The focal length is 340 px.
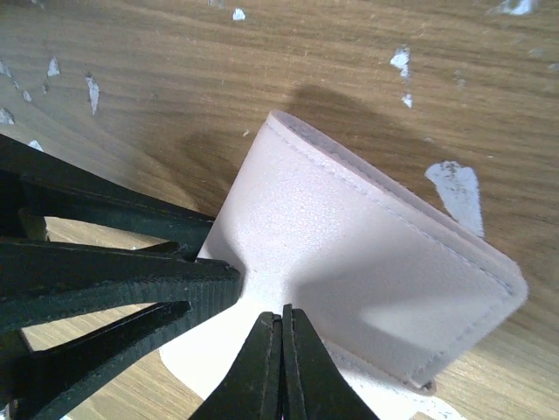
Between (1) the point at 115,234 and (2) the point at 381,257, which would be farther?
(1) the point at 115,234

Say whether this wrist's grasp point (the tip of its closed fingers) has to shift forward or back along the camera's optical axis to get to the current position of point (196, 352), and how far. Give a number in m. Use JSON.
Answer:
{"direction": "forward", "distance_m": 0.026}

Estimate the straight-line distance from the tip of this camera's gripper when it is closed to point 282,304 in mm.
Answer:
7

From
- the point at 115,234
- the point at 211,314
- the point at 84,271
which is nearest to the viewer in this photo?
the point at 84,271

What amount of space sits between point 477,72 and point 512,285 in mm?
50

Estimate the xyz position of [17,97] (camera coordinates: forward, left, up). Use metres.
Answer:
(0.156, 0.122, 0.053)

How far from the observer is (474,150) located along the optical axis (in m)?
0.084

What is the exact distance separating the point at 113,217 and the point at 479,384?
119 mm

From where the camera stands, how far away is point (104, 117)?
0.135m

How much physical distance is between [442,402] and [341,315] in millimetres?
48

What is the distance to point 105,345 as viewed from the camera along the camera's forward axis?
96 millimetres

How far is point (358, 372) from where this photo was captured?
0.310ft

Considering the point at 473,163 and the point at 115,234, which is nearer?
the point at 473,163

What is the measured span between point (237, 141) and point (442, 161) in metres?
0.062

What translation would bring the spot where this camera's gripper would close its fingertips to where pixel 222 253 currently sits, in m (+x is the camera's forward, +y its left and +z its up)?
(0.013, 0.019, 0.020)

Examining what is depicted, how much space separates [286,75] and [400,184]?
0.147ft

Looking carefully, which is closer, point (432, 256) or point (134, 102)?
point (432, 256)

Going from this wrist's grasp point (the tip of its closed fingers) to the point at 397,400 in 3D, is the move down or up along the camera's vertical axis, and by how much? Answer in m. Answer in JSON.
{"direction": "down", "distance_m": 0.019}

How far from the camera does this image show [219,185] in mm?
120

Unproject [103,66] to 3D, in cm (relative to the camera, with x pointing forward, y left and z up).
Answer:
(12.9, 6.7, 5.5)

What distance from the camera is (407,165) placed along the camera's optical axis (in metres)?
0.092

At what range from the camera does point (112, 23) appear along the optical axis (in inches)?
4.78

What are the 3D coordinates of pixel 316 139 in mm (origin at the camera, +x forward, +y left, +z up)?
(92, -10, 19)

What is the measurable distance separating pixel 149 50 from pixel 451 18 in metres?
0.094

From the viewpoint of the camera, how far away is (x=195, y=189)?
0.411 ft

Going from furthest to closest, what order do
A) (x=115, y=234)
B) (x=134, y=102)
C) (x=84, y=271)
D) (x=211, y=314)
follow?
(x=115, y=234)
(x=134, y=102)
(x=211, y=314)
(x=84, y=271)

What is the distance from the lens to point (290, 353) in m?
0.070
